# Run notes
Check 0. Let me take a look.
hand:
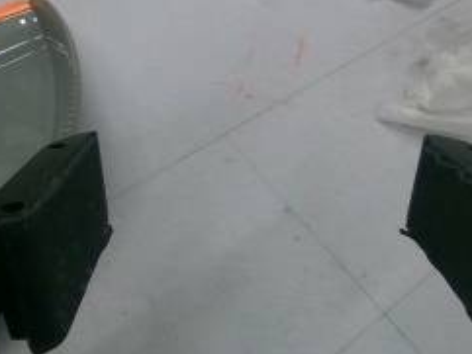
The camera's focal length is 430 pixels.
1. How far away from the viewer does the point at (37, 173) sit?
Approx. 8.6 centimetres.
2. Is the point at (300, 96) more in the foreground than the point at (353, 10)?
Yes.
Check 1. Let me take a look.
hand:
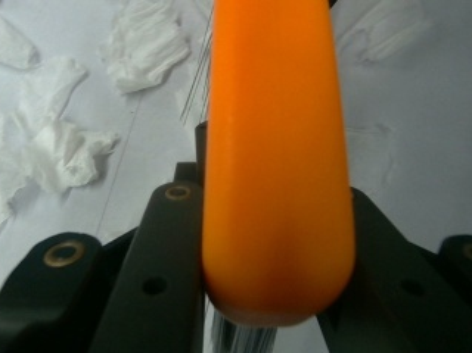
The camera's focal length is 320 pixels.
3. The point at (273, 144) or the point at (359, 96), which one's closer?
The point at (273, 144).
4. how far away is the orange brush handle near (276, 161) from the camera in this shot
Approx. 6.4 centimetres.
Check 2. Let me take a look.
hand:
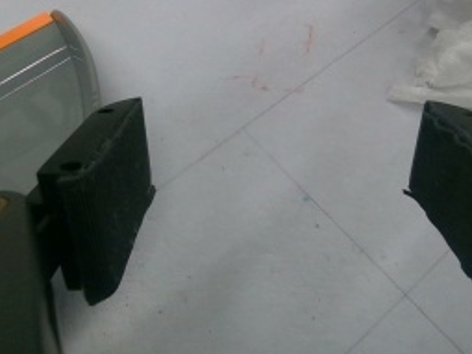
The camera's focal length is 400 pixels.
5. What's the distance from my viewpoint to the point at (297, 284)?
Approx. 14.7 centimetres.
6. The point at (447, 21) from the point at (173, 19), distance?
Approx. 14.0 centimetres.
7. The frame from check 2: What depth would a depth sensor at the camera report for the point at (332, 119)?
Approx. 17.6 centimetres.
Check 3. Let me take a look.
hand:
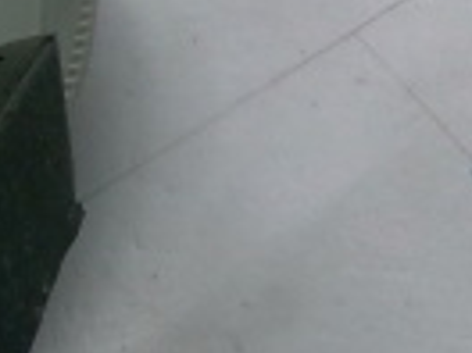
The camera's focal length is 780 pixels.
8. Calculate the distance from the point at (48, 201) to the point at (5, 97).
Approx. 1.6 centimetres.
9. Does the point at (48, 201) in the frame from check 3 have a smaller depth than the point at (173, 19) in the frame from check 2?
Yes.
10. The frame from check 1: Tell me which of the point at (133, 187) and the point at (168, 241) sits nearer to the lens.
The point at (168, 241).
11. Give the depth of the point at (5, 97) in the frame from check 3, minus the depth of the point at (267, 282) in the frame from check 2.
-5.7 centimetres.
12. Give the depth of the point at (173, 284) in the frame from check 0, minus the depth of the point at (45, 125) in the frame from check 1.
-3.5 centimetres.
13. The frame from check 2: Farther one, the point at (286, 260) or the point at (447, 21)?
The point at (447, 21).
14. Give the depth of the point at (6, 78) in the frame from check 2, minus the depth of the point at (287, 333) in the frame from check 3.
5.3 centimetres.
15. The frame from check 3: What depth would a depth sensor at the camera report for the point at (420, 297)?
Approx. 14.8 centimetres.
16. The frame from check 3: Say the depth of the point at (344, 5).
Approx. 17.8 centimetres.
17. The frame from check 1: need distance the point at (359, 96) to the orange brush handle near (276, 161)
Approx. 11.9 centimetres.
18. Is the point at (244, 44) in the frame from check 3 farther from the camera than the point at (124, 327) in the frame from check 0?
Yes.
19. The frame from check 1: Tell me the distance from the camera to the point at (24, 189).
Approx. 18.0 centimetres.
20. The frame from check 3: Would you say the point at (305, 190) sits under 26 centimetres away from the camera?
Yes.
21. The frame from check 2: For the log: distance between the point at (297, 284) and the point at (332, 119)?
Approx. 7.3 centimetres.
